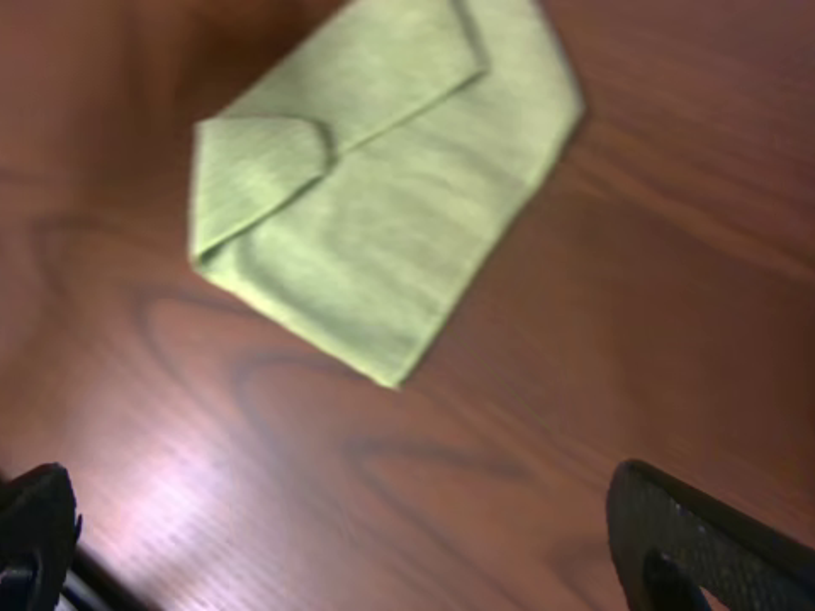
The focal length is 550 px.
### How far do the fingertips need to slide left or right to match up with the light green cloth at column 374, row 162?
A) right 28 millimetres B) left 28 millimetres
A)

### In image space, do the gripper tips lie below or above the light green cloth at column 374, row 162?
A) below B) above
A)

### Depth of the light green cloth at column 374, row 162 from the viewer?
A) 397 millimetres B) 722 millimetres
A)

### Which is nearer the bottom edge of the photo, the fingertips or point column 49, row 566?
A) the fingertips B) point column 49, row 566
B)

